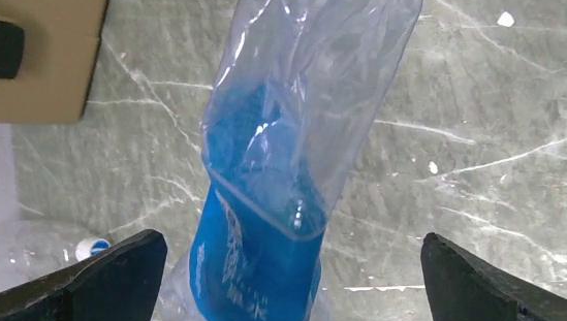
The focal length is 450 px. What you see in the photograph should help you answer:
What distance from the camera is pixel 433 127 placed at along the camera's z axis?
311 millimetres

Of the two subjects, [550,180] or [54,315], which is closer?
[54,315]

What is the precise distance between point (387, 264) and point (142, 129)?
29.8 centimetres

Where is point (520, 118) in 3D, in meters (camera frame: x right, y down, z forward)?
(0.152, -0.027, 0.279)

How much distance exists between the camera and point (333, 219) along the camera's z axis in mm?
354

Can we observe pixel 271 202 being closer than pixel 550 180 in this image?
Yes

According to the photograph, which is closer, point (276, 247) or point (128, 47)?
point (276, 247)

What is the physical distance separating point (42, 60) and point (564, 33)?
45.9 cm

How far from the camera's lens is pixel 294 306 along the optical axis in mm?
113

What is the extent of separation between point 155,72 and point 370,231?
11.01 inches

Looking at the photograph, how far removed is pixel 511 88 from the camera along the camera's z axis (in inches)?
11.10

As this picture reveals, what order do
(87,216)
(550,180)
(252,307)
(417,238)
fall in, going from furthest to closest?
1. (87,216)
2. (417,238)
3. (550,180)
4. (252,307)

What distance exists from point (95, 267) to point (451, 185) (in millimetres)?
254

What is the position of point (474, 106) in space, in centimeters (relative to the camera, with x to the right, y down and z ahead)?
(12.9, -3.6, 29.5)

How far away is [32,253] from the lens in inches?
21.99

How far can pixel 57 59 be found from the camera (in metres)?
0.481

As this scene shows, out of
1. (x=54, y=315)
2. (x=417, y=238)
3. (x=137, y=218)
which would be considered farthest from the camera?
(x=137, y=218)

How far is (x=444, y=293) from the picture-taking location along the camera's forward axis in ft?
0.387

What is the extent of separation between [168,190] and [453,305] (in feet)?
1.266

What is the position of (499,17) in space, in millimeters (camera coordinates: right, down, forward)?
(141, -93, 287)

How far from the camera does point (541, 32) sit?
27.3 cm

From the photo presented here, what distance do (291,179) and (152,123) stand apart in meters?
0.398

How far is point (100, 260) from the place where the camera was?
0.368ft
